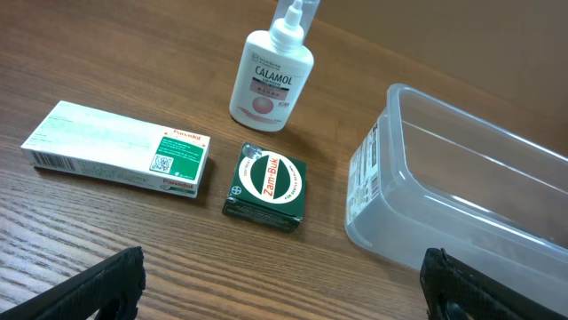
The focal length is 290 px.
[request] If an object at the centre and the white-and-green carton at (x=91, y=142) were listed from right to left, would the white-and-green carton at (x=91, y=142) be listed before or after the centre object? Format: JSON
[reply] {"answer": "after"}
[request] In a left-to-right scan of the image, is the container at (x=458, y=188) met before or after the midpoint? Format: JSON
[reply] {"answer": "after"}
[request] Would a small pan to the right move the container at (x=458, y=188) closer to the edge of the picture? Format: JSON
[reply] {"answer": "no"}
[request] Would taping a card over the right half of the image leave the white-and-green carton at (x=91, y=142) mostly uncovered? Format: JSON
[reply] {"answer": "yes"}
